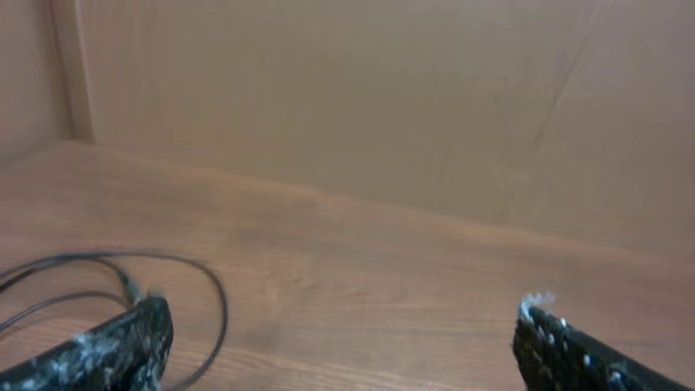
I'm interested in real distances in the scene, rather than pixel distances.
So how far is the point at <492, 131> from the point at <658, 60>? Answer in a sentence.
The point at <492, 131> and the point at <658, 60> sit about 0.267 metres from each other.

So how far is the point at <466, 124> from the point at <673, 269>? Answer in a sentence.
The point at <466, 124> and the point at <673, 269> sit about 0.492 metres from each other.

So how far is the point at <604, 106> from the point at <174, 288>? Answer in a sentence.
The point at <604, 106> and the point at <174, 288> sit about 0.712 metres from each other.

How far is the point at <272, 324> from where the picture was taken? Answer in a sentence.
The camera sees the point at <272, 324> at a depth of 0.394 metres.

